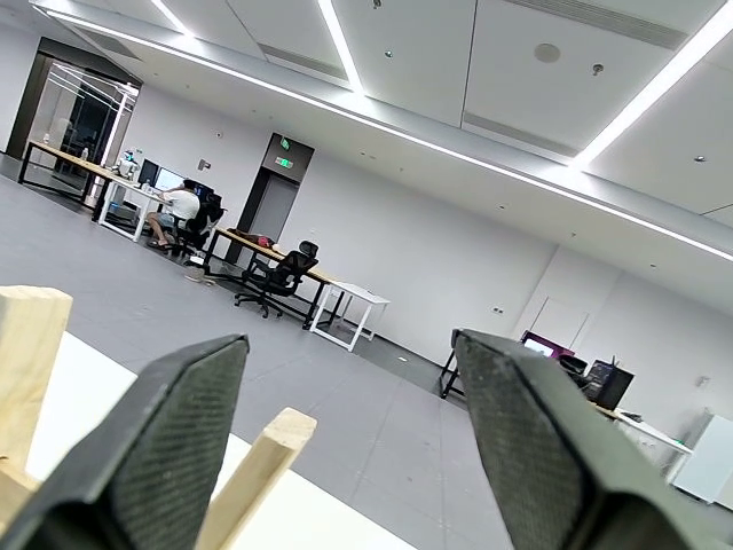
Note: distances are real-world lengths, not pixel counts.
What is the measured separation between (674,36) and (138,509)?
264.1 cm

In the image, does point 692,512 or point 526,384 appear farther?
point 526,384

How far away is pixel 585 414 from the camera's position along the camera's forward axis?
6.0 centimetres

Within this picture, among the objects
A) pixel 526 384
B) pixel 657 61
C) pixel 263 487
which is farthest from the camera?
pixel 657 61

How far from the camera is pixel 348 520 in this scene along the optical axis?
403mm

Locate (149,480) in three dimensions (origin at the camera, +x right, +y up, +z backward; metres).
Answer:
(-0.035, -0.029, -0.057)

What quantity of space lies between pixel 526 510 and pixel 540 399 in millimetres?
22

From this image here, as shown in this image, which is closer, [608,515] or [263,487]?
[608,515]

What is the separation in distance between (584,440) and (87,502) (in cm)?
7.3

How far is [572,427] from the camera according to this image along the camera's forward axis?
58 mm

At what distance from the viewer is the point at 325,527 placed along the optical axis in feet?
1.25

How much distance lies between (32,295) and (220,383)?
20.4 centimetres

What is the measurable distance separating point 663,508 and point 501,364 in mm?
33

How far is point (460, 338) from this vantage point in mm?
95

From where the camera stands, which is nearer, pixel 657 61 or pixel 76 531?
pixel 76 531

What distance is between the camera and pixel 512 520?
7.1 centimetres

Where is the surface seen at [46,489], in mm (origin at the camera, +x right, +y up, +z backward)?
(-44, -26, -47)

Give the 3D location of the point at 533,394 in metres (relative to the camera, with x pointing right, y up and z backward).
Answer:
(0.032, -0.017, -0.064)

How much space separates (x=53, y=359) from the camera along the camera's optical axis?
0.23 metres

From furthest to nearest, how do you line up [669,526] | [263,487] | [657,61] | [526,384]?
[657,61] > [263,487] > [526,384] > [669,526]

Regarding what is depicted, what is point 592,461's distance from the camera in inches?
2.06

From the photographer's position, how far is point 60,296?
0.22m

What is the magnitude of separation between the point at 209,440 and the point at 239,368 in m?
0.02
